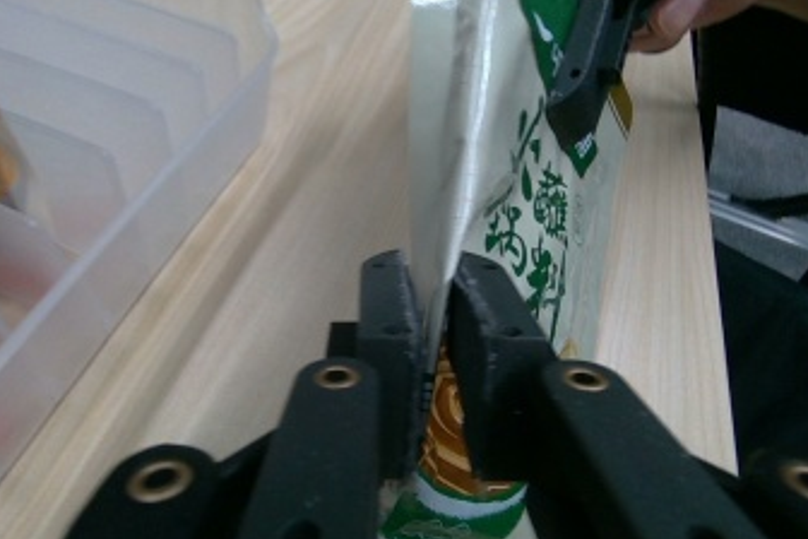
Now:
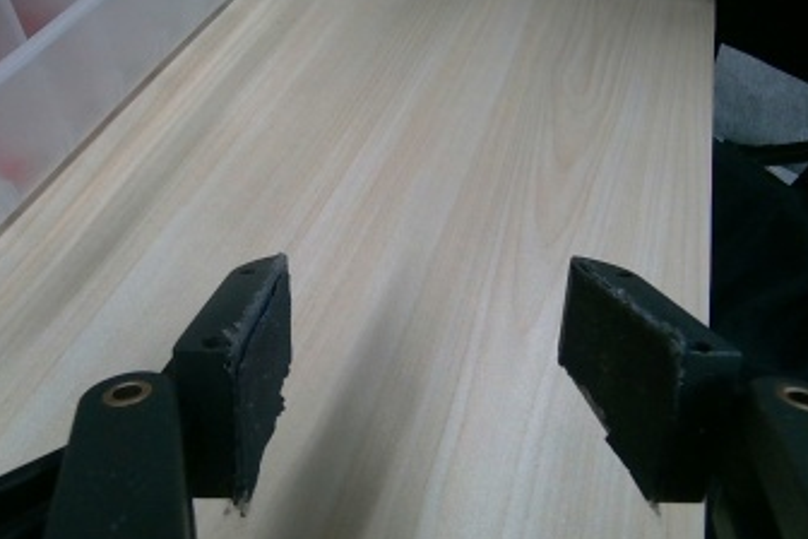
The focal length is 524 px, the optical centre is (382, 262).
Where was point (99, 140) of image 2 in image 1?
[91, 370]
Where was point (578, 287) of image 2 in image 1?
on the gripper
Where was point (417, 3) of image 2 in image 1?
[402, 166]
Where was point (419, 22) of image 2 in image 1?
[406, 187]
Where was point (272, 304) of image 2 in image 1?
on the gripper
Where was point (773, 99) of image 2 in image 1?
[773, 151]
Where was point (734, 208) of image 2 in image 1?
[749, 325]
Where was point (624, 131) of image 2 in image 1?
[622, 279]
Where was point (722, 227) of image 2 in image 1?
[740, 348]
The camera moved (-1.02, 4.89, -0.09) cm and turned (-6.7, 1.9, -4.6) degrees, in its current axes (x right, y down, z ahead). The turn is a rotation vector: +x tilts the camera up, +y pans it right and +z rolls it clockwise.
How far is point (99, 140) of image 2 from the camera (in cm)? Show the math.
In image 1: (91, 370)
Lens distortion: small
With the camera's turn undone = (91, 370) rotated by (6.7, -1.9, 4.6) degrees = (67, 285)
Shift in y = 285 - 140 = 145 px
Pixels from centre = 285 - 262 = 23 px
Depth = (focal length × move down - pixels from centre × move ahead) / shift = (524 × 4.89 - 23 × (-0.09)) / 145 = (2562.36 - (-2.07)) / 145 = 2564.43 / 145 = 17.7 cm
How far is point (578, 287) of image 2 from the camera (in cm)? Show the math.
In image 1: it moves with the camera, so can't triangulate
Depth by eye ≈ 9.3 cm
